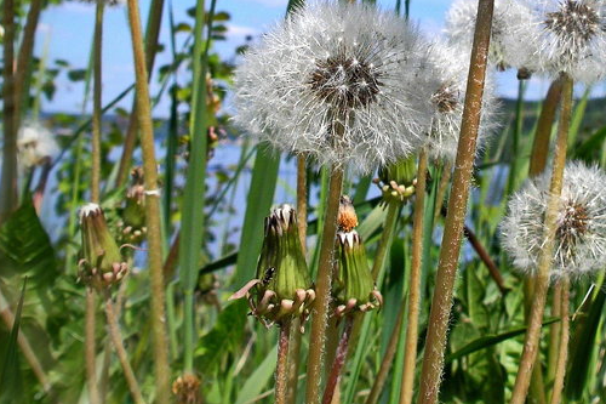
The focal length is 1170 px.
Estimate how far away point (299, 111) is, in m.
0.270
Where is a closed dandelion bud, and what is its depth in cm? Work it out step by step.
Pixel: (281, 271)
Edge pixels: (279, 322), (284, 203)
Apparent size = √((284 − 279)² + (322 − 203)²) = 119 px
True size ≈ 2.5 cm
Depth = focal length × true size ÷ apparent size = 1170 × 2.5 ÷ 119 = 24.6 cm
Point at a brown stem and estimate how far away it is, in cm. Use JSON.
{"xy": [11, 16], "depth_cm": 32.6}
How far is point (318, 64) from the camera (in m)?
0.274
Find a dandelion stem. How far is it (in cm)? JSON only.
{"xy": [142, 124], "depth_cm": 31.0}
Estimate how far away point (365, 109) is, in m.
0.270
